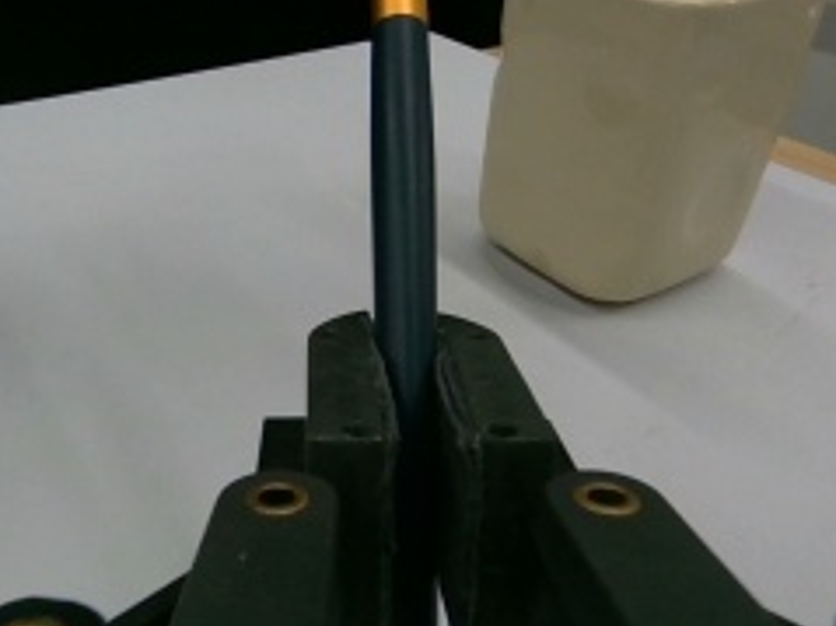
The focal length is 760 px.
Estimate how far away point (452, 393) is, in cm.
8.1
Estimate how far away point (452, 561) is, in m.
0.080
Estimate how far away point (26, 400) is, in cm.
23.1
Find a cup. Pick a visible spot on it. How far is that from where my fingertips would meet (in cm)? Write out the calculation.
Where the fingertips would meet: pixel (394, 376), depth: about 11.2 cm
Cup: pixel (659, 26), depth: about 21.2 cm
Ahead = object depth - fingertip depth = 21.2 - 11.2 = 10.0 cm
Right of the fingertips: about 8.2 cm
Down from the fingertips: about -9.2 cm
Distance = sqrt(ahead^2 + right^2 + down^2) = sqrt(10.0^2 + 8.2^2 + (-9.2)^2) = 15.9 cm
